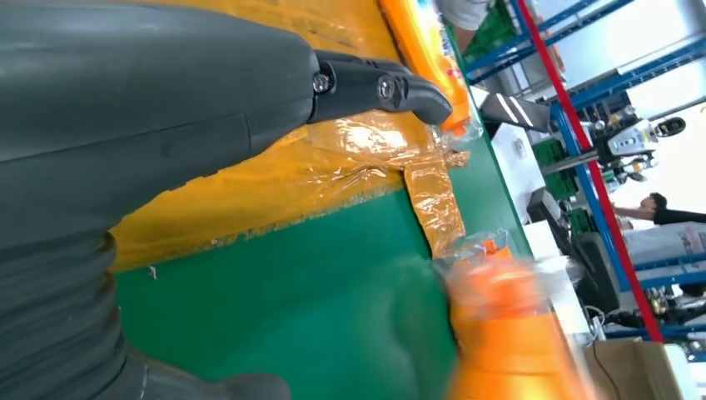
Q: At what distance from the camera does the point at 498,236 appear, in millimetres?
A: 487 mm
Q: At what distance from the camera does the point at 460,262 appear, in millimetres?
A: 398 mm
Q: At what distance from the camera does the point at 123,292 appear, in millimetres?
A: 169 mm
